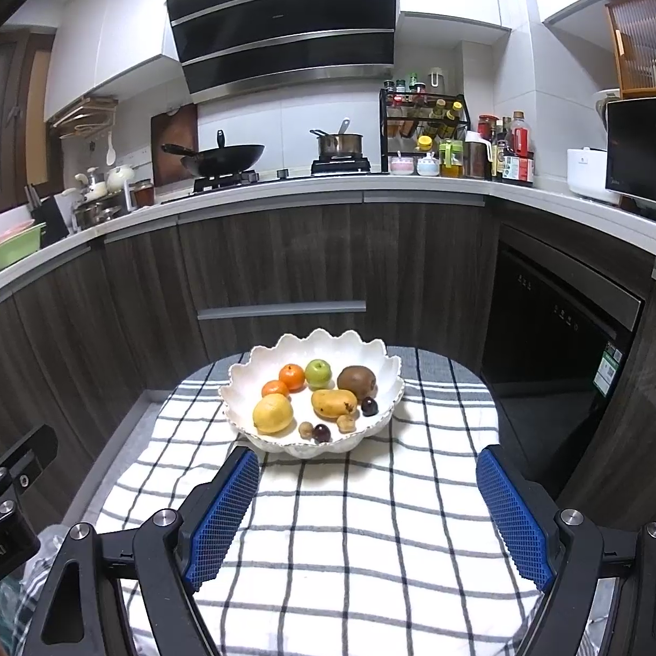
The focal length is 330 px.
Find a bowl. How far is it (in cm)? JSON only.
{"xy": [342, 351], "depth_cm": 60.4}
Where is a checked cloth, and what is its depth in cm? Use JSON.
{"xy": [369, 567], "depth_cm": 30.5}
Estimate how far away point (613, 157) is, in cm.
50.0
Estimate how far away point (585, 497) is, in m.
0.478
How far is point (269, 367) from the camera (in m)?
0.575
